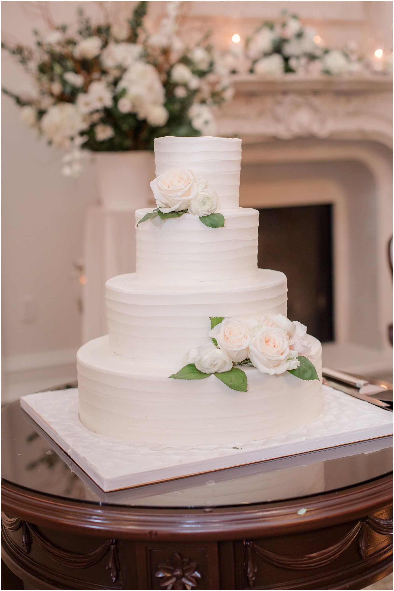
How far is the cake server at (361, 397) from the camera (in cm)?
173.3
